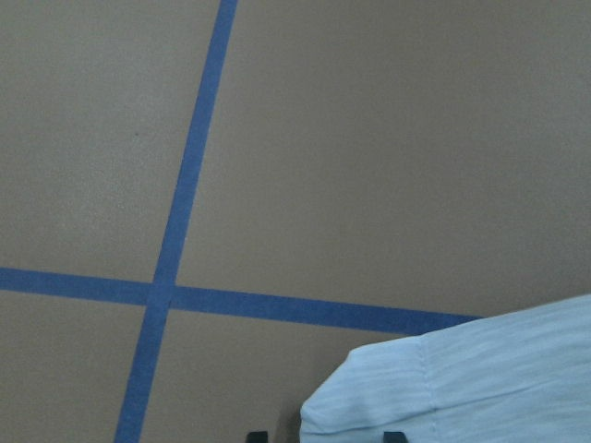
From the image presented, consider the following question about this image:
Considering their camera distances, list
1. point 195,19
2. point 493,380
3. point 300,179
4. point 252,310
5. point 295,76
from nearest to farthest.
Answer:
1. point 493,380
2. point 252,310
3. point 300,179
4. point 295,76
5. point 195,19

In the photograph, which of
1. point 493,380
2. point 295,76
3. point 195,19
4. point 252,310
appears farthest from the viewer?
point 195,19

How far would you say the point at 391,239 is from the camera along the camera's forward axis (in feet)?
0.598

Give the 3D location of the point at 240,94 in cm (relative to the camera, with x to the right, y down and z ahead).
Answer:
(-2.8, -6.6, 21.8)

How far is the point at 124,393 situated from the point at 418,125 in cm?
17.2

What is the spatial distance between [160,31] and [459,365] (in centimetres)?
22.4

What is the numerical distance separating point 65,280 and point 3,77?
0.132 meters

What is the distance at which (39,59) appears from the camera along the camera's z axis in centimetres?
24.0

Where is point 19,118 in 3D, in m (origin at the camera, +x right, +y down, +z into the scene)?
(-0.145, -0.056, 0.225)

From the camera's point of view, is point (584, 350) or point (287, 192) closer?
point (584, 350)

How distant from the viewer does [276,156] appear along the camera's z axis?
20.2cm

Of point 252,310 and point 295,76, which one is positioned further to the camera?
point 295,76

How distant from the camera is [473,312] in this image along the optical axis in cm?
16.9

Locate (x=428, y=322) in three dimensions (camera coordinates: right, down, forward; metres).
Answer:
(0.052, 0.039, 0.169)

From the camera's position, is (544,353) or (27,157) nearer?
(544,353)

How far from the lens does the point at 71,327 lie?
0.181m

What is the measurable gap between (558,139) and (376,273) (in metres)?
0.104

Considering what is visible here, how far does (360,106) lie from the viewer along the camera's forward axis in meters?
0.208

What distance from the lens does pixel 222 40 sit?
23.2 centimetres

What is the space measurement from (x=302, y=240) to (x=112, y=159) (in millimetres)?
104

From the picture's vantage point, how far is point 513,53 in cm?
21.2

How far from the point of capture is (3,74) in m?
0.238

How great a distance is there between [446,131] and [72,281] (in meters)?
0.182
